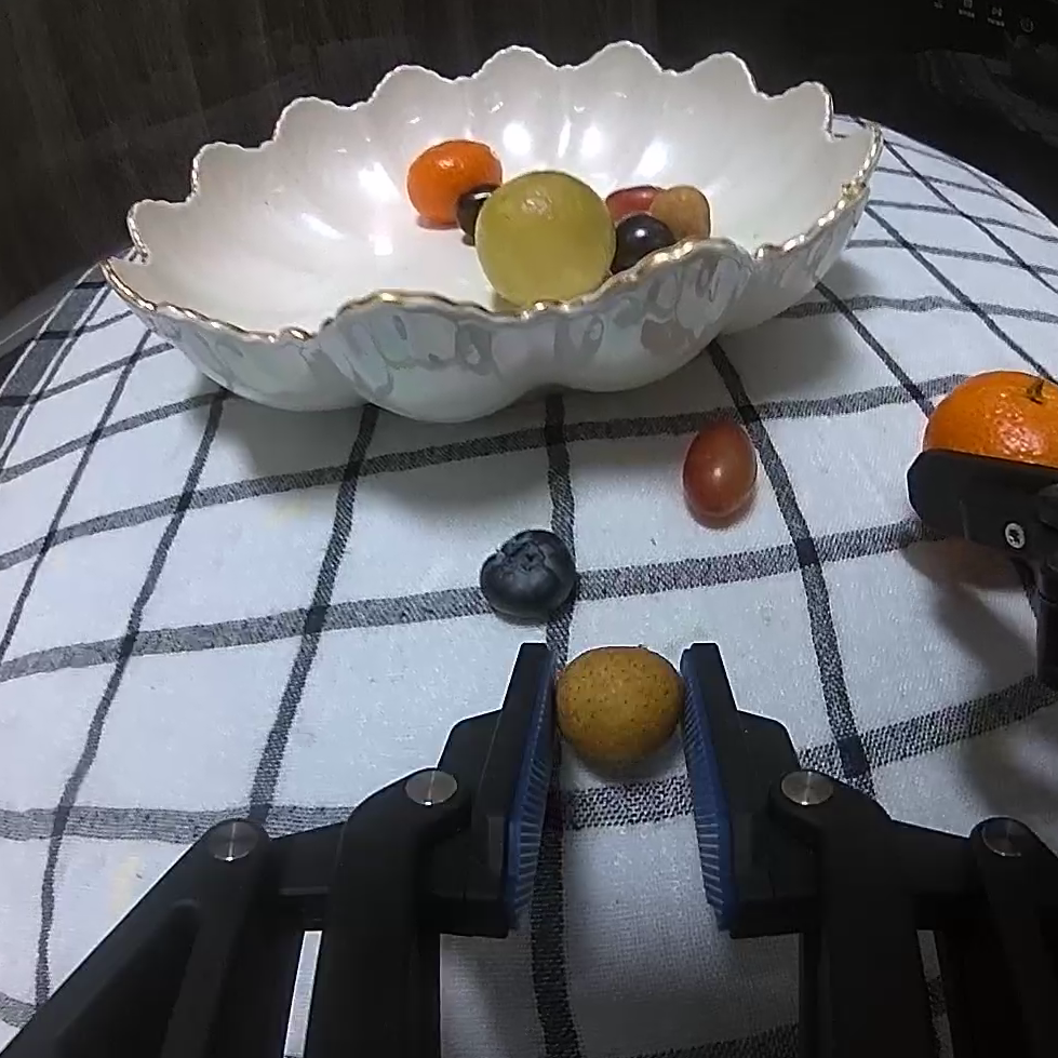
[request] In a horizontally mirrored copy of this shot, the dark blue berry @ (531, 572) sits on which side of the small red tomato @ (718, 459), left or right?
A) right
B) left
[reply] A
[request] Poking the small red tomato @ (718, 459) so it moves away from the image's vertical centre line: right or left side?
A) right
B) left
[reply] B
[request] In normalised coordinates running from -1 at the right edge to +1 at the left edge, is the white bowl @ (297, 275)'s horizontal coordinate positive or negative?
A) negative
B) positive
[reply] B
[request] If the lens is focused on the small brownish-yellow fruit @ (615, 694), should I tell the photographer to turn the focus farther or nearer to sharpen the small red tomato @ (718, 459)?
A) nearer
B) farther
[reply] B
